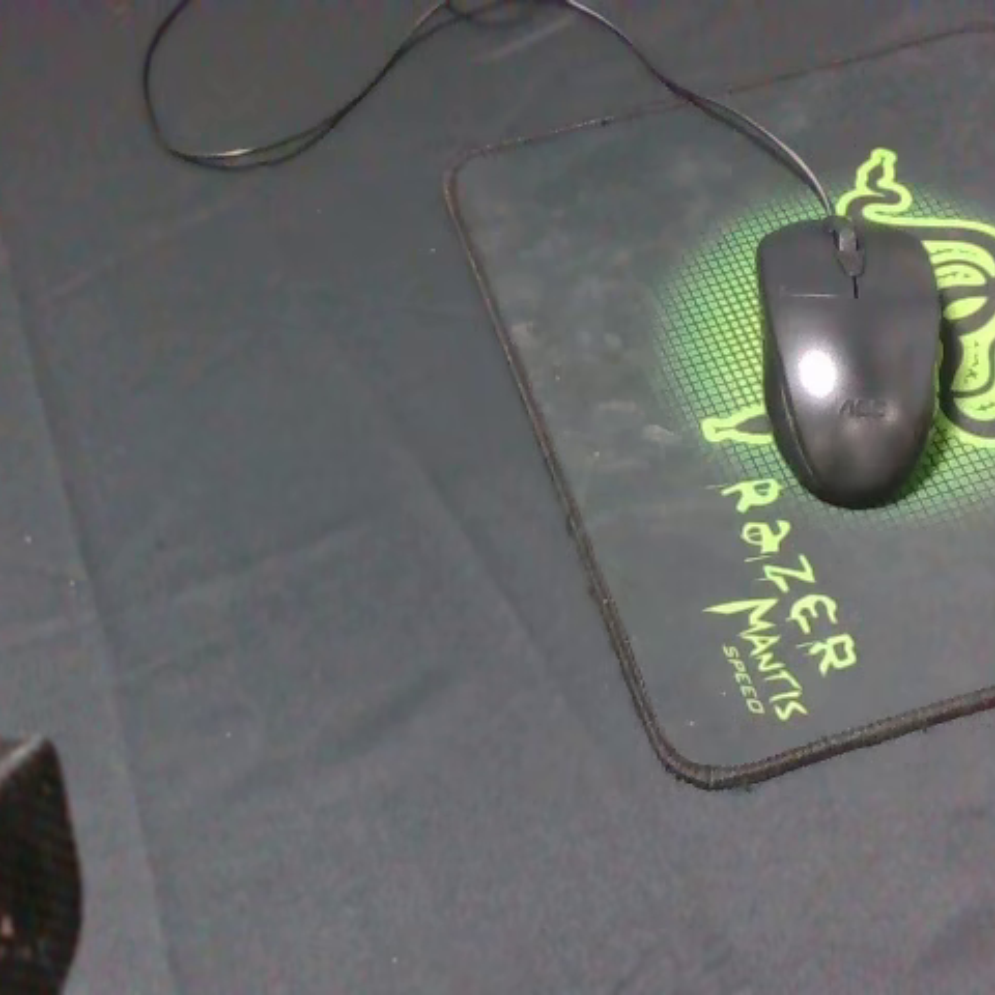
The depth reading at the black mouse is 40.1 cm.
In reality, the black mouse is 5.3 cm wide.
